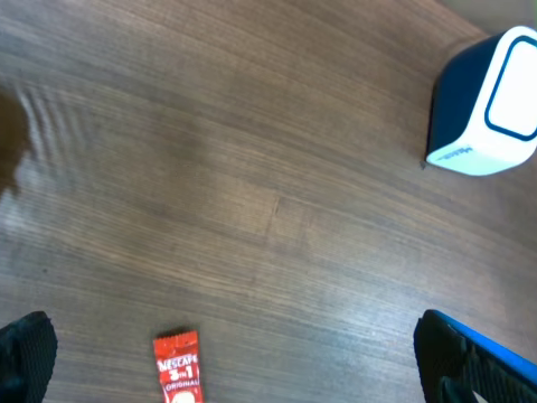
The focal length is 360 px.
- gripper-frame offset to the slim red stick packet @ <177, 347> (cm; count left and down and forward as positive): +4.7, +15.5, +13.5
